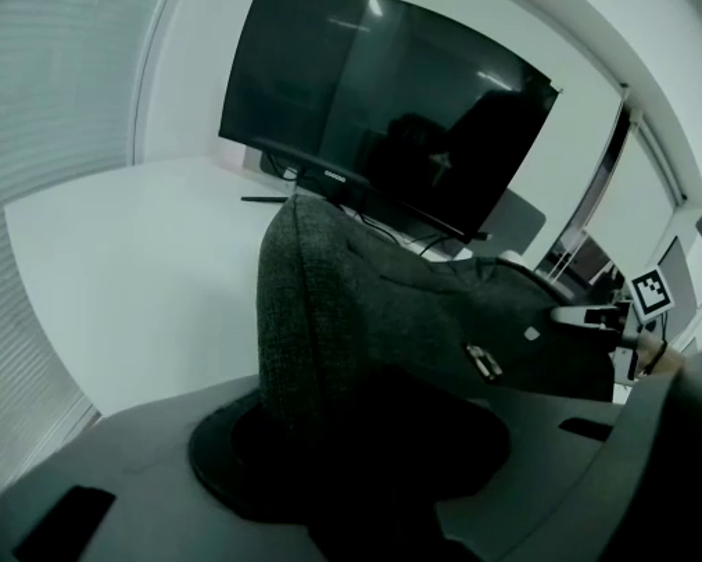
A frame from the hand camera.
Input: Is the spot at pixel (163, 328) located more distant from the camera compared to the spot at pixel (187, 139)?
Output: No.
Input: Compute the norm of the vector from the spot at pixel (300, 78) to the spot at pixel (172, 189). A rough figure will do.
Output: 13 inches.
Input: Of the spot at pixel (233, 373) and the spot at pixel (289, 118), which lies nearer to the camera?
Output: The spot at pixel (233, 373).
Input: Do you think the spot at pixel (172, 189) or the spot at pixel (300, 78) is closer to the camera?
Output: The spot at pixel (300, 78).
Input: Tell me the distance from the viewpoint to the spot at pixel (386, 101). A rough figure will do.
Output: 11 inches.
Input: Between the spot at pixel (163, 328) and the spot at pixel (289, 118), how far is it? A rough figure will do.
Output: 16 inches.
